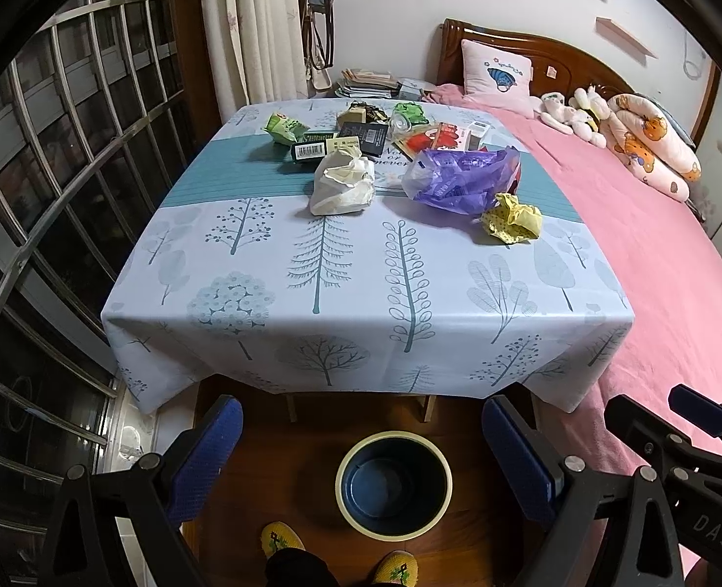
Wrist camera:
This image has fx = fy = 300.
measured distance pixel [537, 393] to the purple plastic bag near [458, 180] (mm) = 349
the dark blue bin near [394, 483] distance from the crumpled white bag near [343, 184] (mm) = 746
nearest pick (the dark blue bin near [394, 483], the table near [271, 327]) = table
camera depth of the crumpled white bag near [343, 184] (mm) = 302
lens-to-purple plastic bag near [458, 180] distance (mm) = 316
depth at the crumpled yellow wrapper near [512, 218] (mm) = 300
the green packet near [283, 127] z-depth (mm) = 383
